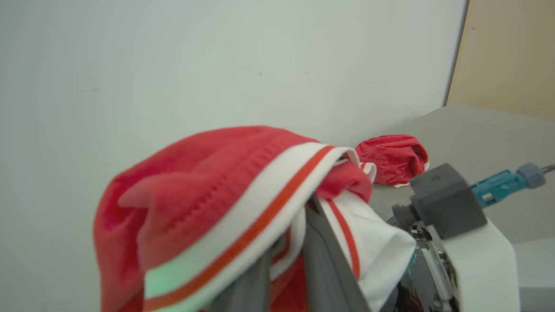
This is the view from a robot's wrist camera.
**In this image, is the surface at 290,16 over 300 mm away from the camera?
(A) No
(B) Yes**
B

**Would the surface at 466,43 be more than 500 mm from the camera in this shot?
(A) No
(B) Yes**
B

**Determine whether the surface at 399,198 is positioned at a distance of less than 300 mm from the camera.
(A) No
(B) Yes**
A

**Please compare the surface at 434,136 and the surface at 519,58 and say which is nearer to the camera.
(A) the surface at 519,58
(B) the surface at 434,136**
B

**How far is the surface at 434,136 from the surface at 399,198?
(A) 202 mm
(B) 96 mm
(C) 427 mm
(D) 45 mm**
C

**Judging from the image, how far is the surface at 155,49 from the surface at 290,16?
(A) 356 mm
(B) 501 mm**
A

